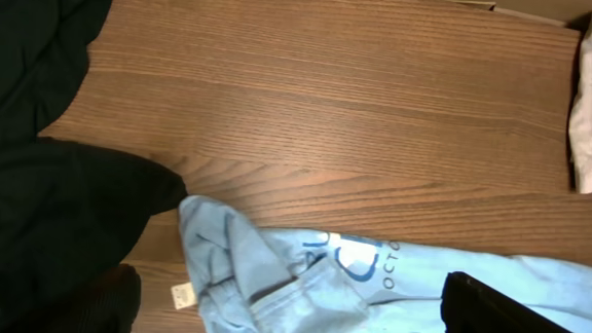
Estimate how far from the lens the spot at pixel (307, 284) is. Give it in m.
0.382m

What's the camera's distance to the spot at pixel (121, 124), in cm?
37.3cm

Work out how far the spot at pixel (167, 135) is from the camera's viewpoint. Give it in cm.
38.2cm

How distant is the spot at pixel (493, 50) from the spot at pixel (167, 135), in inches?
18.3in

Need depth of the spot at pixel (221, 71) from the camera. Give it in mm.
398mm

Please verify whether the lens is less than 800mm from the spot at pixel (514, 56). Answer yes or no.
yes

